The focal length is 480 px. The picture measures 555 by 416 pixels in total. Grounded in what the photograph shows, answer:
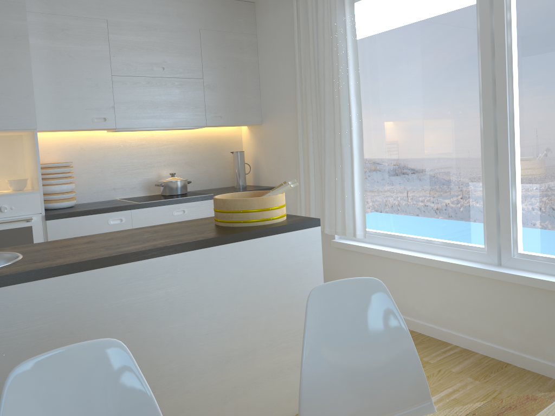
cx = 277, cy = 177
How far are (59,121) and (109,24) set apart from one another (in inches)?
34.2

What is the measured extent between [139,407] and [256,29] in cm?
394

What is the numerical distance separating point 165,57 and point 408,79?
2.02 m

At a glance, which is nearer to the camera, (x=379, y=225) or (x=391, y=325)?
(x=391, y=325)

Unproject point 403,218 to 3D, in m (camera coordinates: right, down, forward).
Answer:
(0.90, 0.29, 3.43)

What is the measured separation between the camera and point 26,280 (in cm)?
167

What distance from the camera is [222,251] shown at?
2117 mm

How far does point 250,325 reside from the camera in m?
2.21

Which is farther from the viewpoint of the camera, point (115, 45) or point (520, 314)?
point (115, 45)

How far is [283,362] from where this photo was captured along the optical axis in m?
2.32

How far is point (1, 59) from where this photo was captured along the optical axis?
317cm

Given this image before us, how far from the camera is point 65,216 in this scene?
3422 mm

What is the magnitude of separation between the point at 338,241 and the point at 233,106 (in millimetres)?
1587

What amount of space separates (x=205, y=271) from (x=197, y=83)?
8.23ft

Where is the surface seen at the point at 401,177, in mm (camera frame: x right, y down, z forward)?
(882, -3, 3417)

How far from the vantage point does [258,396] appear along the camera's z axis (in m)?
2.24

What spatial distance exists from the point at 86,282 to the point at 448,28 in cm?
254

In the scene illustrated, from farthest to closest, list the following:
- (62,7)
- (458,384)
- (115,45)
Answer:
(115,45) → (62,7) → (458,384)

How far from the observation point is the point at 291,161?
169 inches

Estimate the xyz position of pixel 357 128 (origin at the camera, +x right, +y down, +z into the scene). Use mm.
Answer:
(594, -363, 3539)

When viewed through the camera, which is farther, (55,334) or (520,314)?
(520,314)

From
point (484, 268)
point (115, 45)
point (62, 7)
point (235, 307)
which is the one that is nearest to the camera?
point (235, 307)

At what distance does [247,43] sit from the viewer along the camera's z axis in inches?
178
